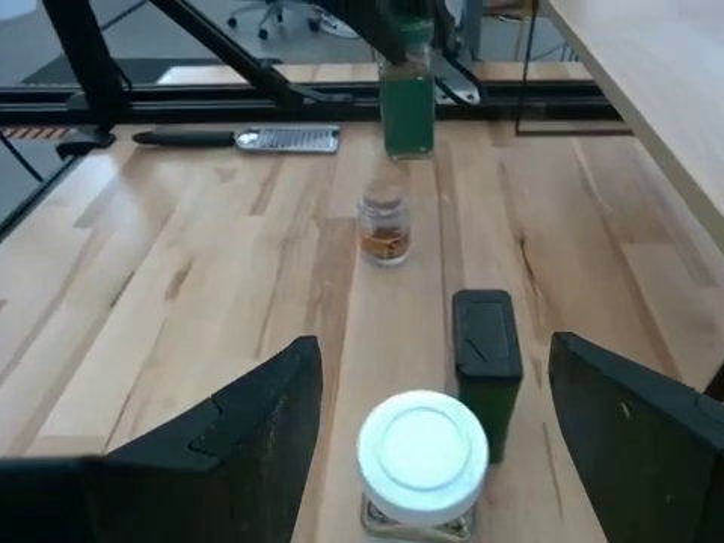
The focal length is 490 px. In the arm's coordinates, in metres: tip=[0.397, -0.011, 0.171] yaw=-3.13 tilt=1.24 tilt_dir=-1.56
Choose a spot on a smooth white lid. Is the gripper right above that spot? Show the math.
Smooth white lid: at (423, 442)
Going straight down, the gripper lands at: (430, 502)
Offset right in the picture ≈ -0.001 m
Offset up in the picture ≈ 0.019 m
Picture right, in the arm's axes = (cos(yaw), sin(yaw)) = (cos(-3.13), sin(-3.13)) = (-1.000, -0.012)
Picture up, in the arm's axes = (-sin(yaw), cos(yaw)) = (0.012, -1.000)
Move = offset right × picture right + offset up × picture up = -0.001 × (-1.000, -0.012) + 0.019 × (0.012, -1.000) = (0.001, -0.019) m
Goal = tip + move = (0.397, -0.011) + (0.001, -0.019) = (0.398, -0.030) m
Distance to move = √(0.001² + (-0.019)²) = 0.019 m
Lined up (within 0.02 m)? 0.019 < 0.02, so yes
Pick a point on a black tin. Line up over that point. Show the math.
Black tin: at (486, 352)
Going straight down, the gripper lands at: (430, 502)
Offset right in the picture ≈ 0.031 m
Offset up in the picture ≈ 0.080 m
Picture right, in the arm's axes = (cos(yaw), sin(yaw)) = (cos(-3.13), sin(-3.13)) = (-1.000, -0.012)
Picture up, in the arm's axes = (-sin(yaw), cos(yaw)) = (0.012, -1.000)
Move = offset right × picture right + offset up × picture up = 0.031 × (-1.000, -0.012) + 0.080 × (0.012, -1.000) = (-0.030, -0.080) m
Goal = tip + move = (0.397, -0.011) + (-0.030, -0.080) = (0.367, -0.091) m
Distance to move = √((-0.030)² + (-0.080)²) = 0.085 m
Lined up to begin with (within 0.02 m)? 0.085 ≥ 0.02, so no
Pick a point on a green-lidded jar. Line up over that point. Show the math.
Green-lidded jar: at (409, 104)
Going straight down, the gripper lands at: (430, 502)
Offset right in the picture ≈ 0.001 m
Offset up in the picture ≈ 0.319 m
Picture right, in the arm's axes = (cos(yaw), sin(yaw)) = (cos(-3.13), sin(-3.13)) = (-1.000, -0.012)
Picture up, in the arm's axes = (-sin(yaw), cos(yaw)) = (0.012, -1.000)
Move = offset right × picture right + offset up × picture up = 0.001 × (-1.000, -0.012) + 0.319 × (0.012, -1.000) = (0.003, -0.319) m
Goal = tip + move = (0.397, -0.011) + (0.003, -0.319) = (0.400, -0.330) m
Distance to move = √(0.003² + (-0.319)²) = 0.319 m
Lined up to begin with (within 0.02 m)? 0.319 ≥ 0.02, so no
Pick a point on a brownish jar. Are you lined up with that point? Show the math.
Brownish jar: at (385, 228)
Going straight down, the gripper lands at: (430, 502)
Offset right in the picture ≈ -0.019 m
Offset up in the picture ≈ 0.236 m
Picture right, in the arm's axes = (cos(yaw), sin(yaw)) = (cos(-3.13), sin(-3.13)) = (-1.000, -0.012)
Picture up, in the arm's axes = (-sin(yaw), cos(yaw)) = (0.012, -1.000)
Move = offset right × picture right + offset up × picture up = -0.019 × (-1.000, -0.012) + 0.236 × (0.012, -1.000) = (0.022, -0.236) m
Goal = tip + move = (0.397, -0.011) + (0.022, -0.236) = (0.419, -0.247) m
Distance to move = √(0.022² + (-0.236)²) = 0.237 m
Lined up (within 0.02 m)? 0.237 ≥ 0.02, so no
